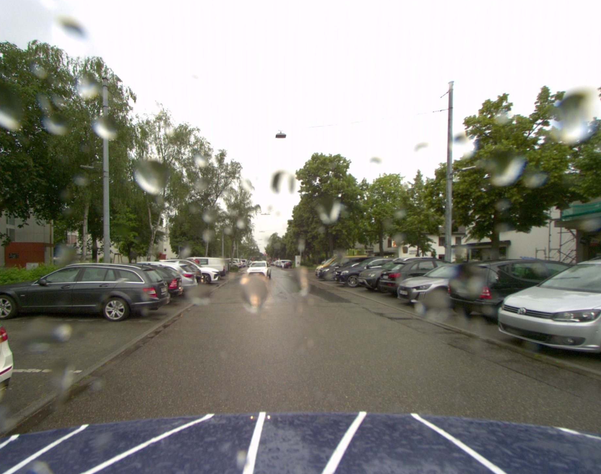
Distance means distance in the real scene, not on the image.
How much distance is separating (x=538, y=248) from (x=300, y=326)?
96.5 feet

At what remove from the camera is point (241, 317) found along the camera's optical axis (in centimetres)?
843

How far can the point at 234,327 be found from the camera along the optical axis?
721 cm

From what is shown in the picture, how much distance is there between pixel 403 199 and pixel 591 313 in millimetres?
25198

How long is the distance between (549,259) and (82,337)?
33.3 m

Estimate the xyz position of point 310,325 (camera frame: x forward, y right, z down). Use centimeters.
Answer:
(747, 21, 227)

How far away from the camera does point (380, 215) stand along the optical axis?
115 ft

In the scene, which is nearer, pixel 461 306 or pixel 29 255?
pixel 461 306

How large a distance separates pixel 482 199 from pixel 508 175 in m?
2.47

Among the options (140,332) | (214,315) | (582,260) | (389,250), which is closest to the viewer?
(140,332)

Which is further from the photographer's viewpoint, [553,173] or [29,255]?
[29,255]

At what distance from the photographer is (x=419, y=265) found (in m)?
12.9

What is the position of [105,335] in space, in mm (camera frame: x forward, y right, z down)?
(5907, -4343, 2182)

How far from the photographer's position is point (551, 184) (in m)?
18.7

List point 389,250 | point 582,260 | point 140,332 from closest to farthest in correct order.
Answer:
point 140,332 → point 582,260 → point 389,250

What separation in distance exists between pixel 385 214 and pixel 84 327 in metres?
32.3

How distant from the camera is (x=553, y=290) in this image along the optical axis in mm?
6525

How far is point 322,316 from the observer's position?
344 inches

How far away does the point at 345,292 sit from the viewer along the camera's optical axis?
1597 cm

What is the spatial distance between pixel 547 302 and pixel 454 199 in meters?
14.2

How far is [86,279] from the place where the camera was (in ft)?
22.4

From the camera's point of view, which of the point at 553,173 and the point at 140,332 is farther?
the point at 553,173

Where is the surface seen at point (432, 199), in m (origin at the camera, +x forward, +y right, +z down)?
(21.14, 8.47, -2.35)
